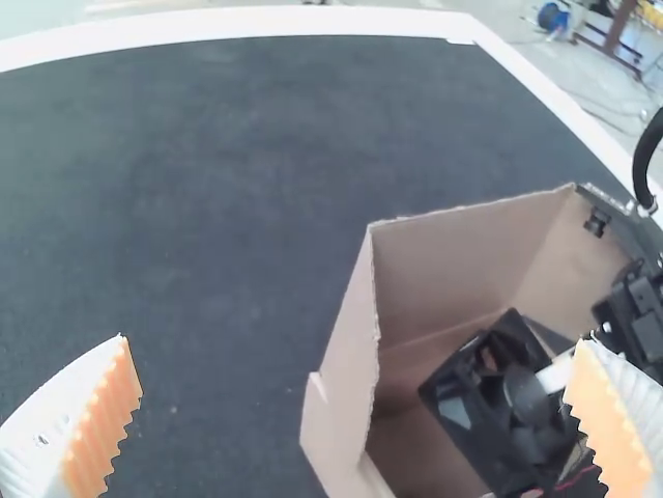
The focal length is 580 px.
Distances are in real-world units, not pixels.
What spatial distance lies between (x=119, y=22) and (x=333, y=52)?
1.272ft

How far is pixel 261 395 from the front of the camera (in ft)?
1.413

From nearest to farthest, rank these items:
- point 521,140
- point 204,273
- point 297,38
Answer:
point 204,273, point 521,140, point 297,38

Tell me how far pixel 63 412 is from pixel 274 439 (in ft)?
1.079

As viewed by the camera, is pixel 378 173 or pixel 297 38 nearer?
pixel 378 173

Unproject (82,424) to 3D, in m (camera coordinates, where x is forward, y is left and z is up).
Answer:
(0.093, 0.053, -0.032)

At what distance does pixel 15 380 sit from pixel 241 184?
1.072 ft

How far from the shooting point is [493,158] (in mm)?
760

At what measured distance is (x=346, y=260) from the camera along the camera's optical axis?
0.555 metres

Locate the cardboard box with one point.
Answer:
[414,301]

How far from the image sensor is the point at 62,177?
1.785ft

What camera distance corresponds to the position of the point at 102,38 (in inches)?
30.89

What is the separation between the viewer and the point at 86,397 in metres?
0.100

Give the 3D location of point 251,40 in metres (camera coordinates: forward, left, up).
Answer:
(0.857, 0.172, 0.354)

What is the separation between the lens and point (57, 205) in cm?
51.4

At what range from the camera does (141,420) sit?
0.387 meters

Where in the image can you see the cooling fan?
(508, 410)

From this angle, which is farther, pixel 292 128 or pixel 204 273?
pixel 292 128

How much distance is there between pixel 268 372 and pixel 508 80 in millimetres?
761
